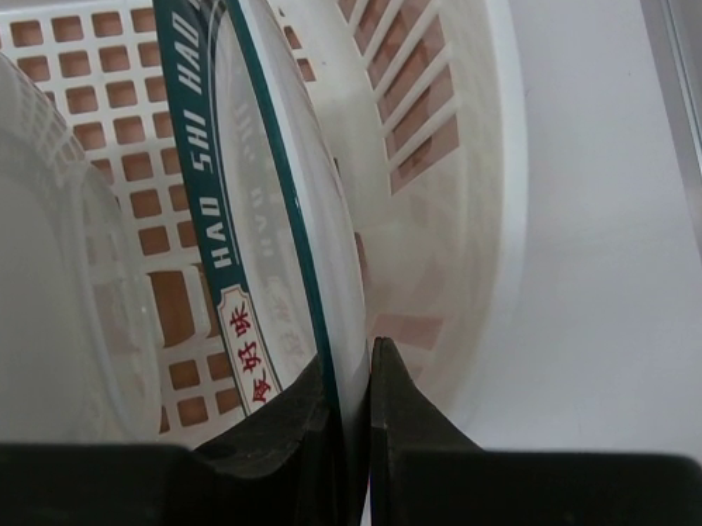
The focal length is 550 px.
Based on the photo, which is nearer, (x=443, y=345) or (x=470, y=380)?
(x=470, y=380)

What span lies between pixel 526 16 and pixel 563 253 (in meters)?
0.17

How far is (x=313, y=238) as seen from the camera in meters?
0.10

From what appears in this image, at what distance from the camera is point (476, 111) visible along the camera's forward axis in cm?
21.6

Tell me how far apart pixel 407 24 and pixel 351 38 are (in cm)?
7.1

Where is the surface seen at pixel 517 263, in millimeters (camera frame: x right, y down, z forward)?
(59, 0, 195)

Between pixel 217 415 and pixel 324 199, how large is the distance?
0.824 feet

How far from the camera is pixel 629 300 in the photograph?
0.38 m

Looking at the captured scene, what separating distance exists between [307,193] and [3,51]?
0.31 meters

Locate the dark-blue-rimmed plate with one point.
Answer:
[235,186]

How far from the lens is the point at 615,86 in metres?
0.39

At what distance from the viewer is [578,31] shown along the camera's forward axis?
39.1 centimetres

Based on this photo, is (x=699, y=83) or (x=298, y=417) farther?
(x=699, y=83)

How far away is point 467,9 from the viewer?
21.3 centimetres

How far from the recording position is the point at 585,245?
376 mm

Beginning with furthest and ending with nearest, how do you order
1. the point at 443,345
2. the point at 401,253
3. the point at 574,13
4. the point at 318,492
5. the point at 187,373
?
1. the point at 574,13
2. the point at 187,373
3. the point at 401,253
4. the point at 443,345
5. the point at 318,492

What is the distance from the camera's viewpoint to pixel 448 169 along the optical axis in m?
0.24

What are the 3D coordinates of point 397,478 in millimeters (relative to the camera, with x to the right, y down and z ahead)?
(3, 13, 33)
